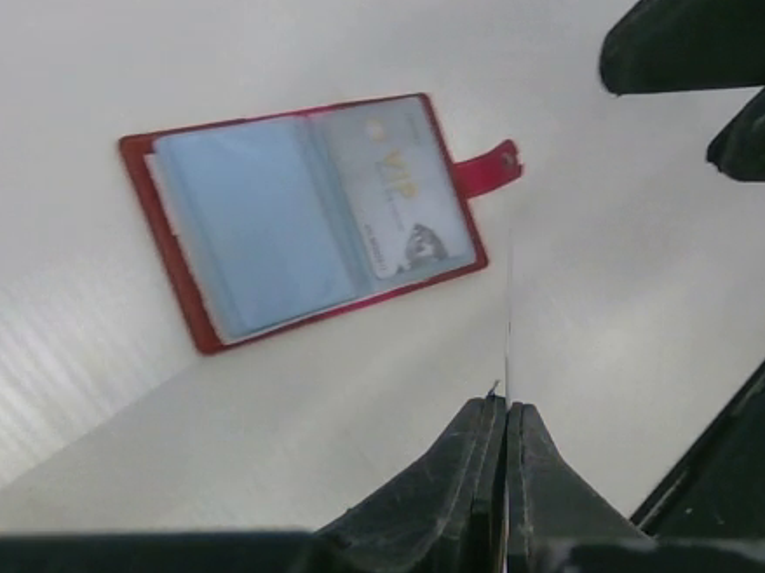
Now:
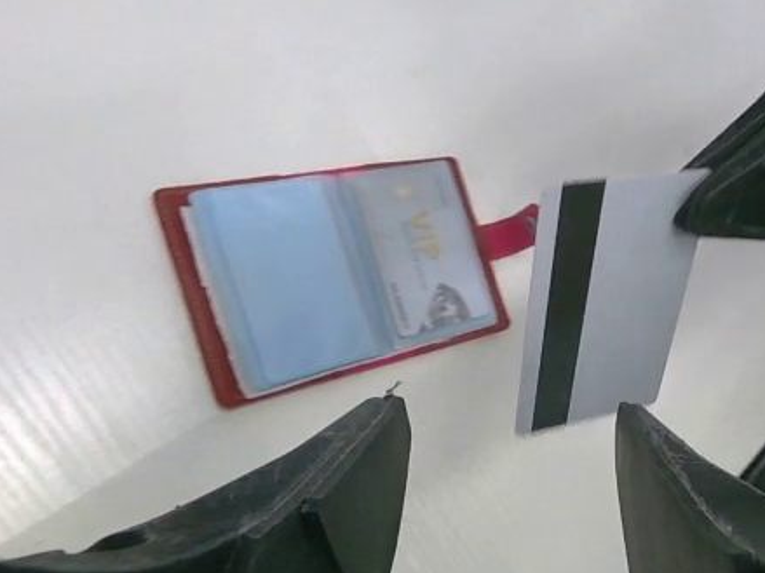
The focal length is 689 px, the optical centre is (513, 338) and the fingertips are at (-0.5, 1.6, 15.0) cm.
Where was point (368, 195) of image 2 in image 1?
[338, 136]
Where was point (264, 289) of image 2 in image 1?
[236, 236]
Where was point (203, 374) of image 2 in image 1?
[180, 322]
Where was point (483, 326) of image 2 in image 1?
[462, 265]
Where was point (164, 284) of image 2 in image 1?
[135, 233]
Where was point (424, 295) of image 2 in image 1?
[400, 235]
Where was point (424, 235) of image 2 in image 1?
[398, 175]
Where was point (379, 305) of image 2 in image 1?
[354, 248]
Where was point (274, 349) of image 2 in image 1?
[250, 295]
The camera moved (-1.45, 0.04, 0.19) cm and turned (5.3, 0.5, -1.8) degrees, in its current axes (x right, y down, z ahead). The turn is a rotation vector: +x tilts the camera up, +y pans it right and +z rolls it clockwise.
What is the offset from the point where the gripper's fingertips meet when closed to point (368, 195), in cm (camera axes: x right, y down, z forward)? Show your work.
In image 1: (338, 136)
Lens distortion: small
With the camera's turn undone = (338, 136) rotated by (-5.3, -0.5, 1.8) degrees = (341, 198)
Parallax in x = 341 - 368 = -27 px
Pixels from centre = 341 - 513 = -172 px
Depth = (focal length · move right - pixels from centre · move ahead) / parallax = (689 · (-1.45) - (-172) · 0.19) / (-27) = (-999.05 - (-32.68)) / (-27) = -966.37 / (-27) = 35.8 cm
Right of the camera = (x - centre x) · depth / focal length = (368 - 513) · 35.8 / 689 = -7.5 cm
Down from the camera = (y - centre y) · depth / focal length = (195 - 338) · 35.8 / 689 = -7.4 cm
From the fingertips = (right, down, depth) - fingertips = (-7.5, -7.4, 35.8) - (-0.5, 1.6, 15.0) = (-7.0, -9.0, 20.8) cm
Between the fingers? no
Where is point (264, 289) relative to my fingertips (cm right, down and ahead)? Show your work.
In image 1: (236, 236)
Lens distortion: small
With the camera's turn undone = (236, 236) rotated by (-5.3, -0.5, 1.8) degrees = (234, 292)
Parallax in x = 234 - 264 = -30 px
Pixels from centre = 234 - 513 = -279 px
Depth = (focal length · move right - pixels from centre · move ahead) / parallax = (689 · (-1.45) - (-279) · 0.19) / (-30) = (-999.05 - (-53.01)) / (-30) = -946.04 / (-30) = 31.5 cm
Right of the camera = (x - centre x) · depth / focal length = (264 - 513) · 31.5 / 689 = -11.4 cm
Down from the camera = (y - centre y) · depth / focal length = (289 - 338) · 31.5 / 689 = -2.2 cm
From the fingertips = (right, down, depth) - fingertips = (-11.4, -2.2, 31.5) - (-0.5, 1.6, 15.0) = (-10.9, -3.8, 16.5) cm
Between the fingers? no
